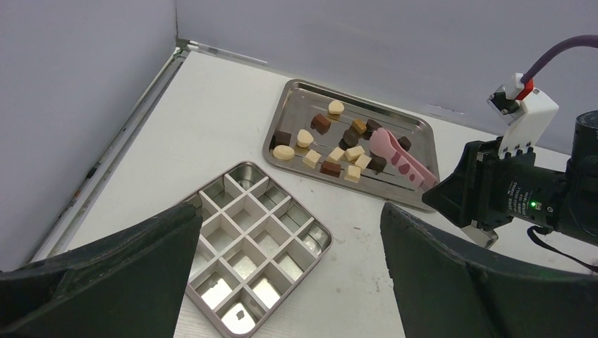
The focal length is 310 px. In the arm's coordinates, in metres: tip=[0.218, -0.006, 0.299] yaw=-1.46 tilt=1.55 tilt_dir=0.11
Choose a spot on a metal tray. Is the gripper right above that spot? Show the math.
Metal tray: pixel (262, 232)
Spot straight below the gripper: (237, 327)
Gap right in the image ≈ 0.019 m
Gap up in the image ≈ 0.127 m
Image right, in the arm's axes = (cos(yaw), sin(yaw)) = (cos(-1.46), sin(-1.46)) = (0.111, -0.994)
Image up, in the arm's axes = (-sin(yaw), cos(yaw)) = (0.994, 0.111)
Move = gap right · image right + gap up · image up = 0.019 · (0.111, -0.994) + 0.127 · (0.994, 0.111) = (0.128, -0.005) m
Goal = tip + move = (0.218, -0.006) + (0.128, -0.005) = (0.346, -0.011) m
Length of the move = √(0.128² + (-0.005)²) = 0.128 m
Lined up (within 0.02 m)? 0.128 ≥ 0.02, so no
